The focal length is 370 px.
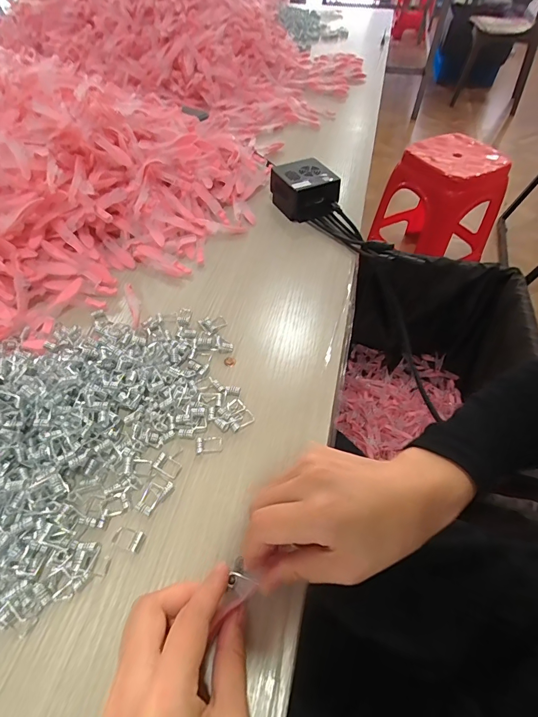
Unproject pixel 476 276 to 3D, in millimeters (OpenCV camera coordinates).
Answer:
(567, -223, 1023)

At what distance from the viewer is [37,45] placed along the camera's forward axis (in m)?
0.78

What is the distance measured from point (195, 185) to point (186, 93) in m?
0.37

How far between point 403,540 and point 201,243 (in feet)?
1.34

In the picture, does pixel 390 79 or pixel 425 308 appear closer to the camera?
pixel 425 308

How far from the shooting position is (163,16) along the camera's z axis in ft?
2.43

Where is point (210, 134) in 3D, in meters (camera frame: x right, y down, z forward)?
(-0.089, -0.340, 0.569)

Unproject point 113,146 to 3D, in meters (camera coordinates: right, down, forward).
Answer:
(-0.192, -0.262, 0.461)

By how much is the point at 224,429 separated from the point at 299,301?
0.608ft

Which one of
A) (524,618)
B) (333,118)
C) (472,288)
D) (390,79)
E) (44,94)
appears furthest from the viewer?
(390,79)

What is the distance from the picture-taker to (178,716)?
167 millimetres

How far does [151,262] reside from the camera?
1.510 feet

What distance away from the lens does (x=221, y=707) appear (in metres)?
0.19

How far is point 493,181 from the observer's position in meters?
1.19

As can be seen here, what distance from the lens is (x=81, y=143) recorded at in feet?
1.48

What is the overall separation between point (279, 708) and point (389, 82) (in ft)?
9.38

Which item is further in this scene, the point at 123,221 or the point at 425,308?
the point at 425,308

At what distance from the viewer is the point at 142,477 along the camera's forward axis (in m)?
0.30

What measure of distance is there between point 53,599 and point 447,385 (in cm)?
118.8

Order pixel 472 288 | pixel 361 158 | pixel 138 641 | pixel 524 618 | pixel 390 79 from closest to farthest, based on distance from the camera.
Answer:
pixel 138 641
pixel 524 618
pixel 361 158
pixel 472 288
pixel 390 79

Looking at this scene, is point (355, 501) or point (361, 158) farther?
point (361, 158)

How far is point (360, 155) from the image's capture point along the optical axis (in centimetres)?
66.9

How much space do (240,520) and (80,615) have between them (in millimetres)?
118
